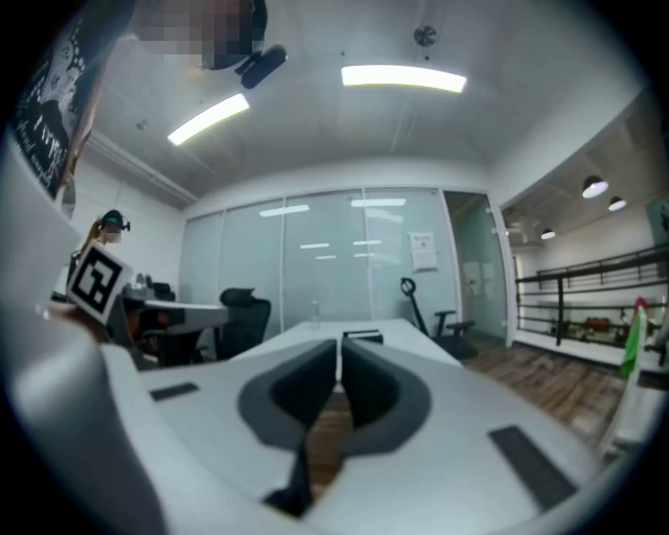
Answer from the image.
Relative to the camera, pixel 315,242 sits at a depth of 1.94 meters.
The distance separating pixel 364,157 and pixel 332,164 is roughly 0.49 meters.
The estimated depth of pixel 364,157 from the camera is 2.10 meters.
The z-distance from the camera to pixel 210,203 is 2.30 meters.
